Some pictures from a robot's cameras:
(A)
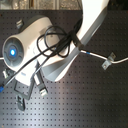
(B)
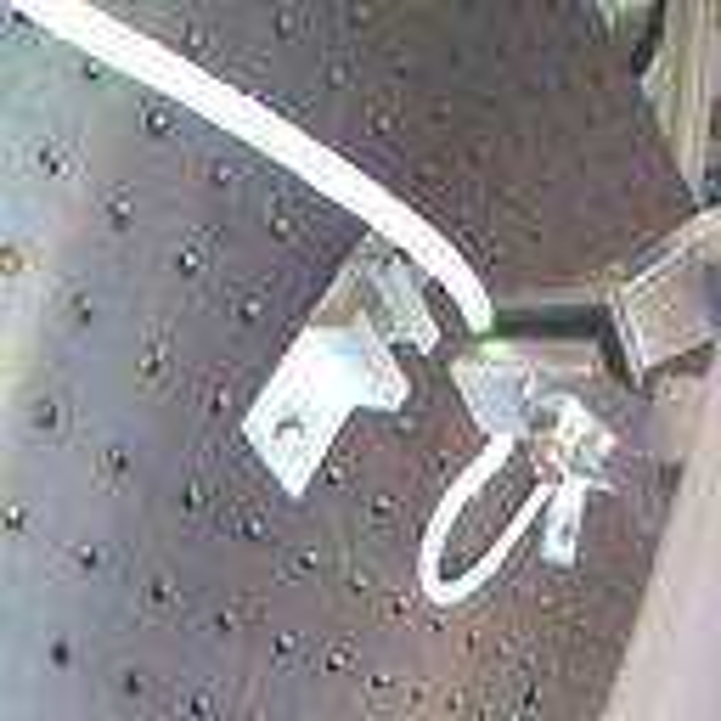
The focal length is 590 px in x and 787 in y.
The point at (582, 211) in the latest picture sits 309 millimetres from the camera.
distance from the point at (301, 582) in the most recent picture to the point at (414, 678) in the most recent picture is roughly 70 millimetres
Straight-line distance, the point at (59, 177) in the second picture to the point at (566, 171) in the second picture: 249 millimetres.
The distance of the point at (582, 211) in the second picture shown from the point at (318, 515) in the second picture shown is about 200 millimetres.
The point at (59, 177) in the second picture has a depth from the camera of 155 millimetres.
